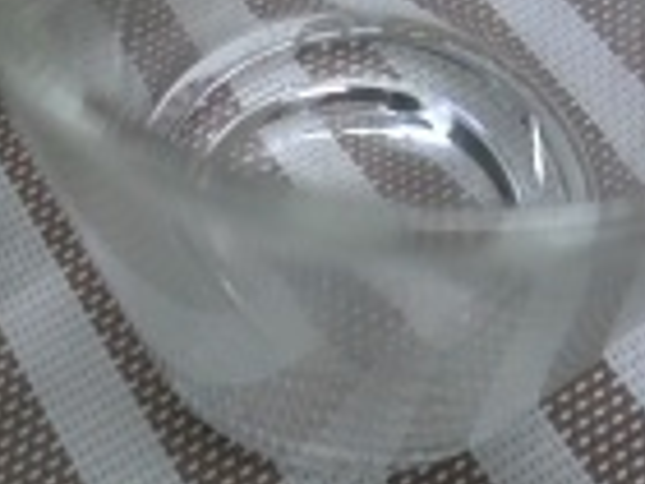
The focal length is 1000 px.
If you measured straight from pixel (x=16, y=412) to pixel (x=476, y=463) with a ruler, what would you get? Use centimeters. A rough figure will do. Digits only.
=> 6
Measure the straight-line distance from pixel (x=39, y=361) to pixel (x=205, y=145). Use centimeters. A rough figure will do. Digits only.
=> 4
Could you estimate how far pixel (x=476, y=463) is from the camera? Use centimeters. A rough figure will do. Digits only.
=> 13
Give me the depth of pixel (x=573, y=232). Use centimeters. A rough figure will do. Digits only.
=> 6
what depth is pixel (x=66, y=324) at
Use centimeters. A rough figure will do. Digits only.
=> 14
